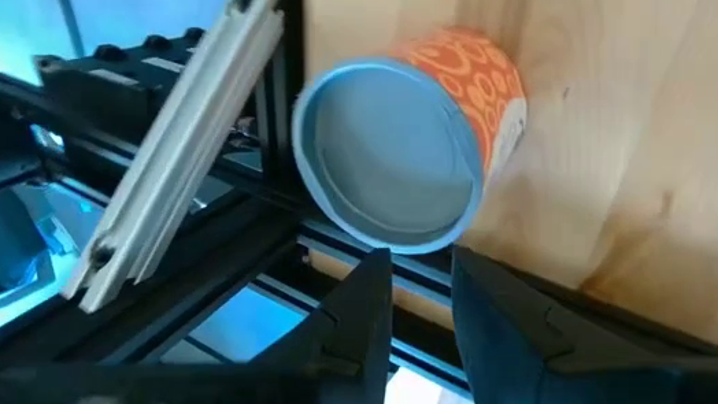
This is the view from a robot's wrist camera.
[INFO] the surface at x=428, y=344 depth: 0.225 meters
[INFO] the surface at x=711, y=269 minus the surface at x=558, y=396 depth: 0.090 meters
[INFO] the surface at x=461, y=215 depth (from camera): 0.130 meters
[INFO] camera-to-surface at x=307, y=54 distance: 0.209 meters
[INFO] direct distance the surface at x=558, y=396–the surface at x=307, y=54: 0.184 meters
[INFO] closer to camera (the surface at x=106, y=258 vs the surface at x=415, y=214): the surface at x=415, y=214
[INFO] true distance the surface at x=428, y=344 to the surface at x=461, y=215: 0.117 meters
